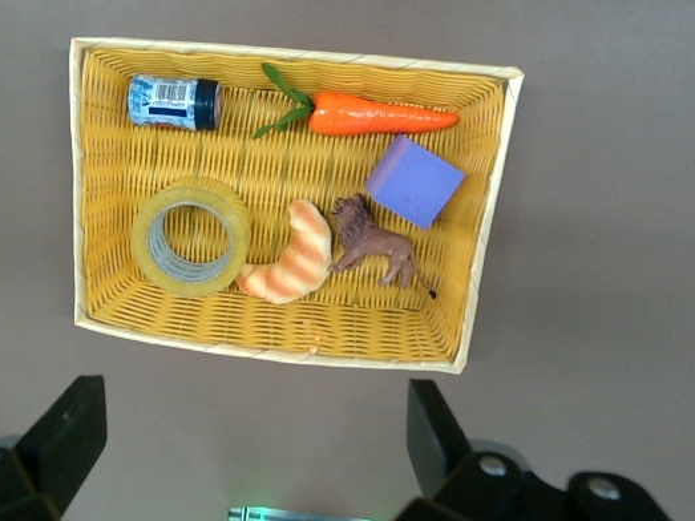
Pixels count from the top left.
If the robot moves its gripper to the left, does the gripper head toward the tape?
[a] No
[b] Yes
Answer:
[b] Yes
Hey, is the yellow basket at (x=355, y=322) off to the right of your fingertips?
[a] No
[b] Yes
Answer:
[b] Yes
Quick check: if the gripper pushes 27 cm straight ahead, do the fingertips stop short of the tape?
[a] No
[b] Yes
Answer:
[b] Yes
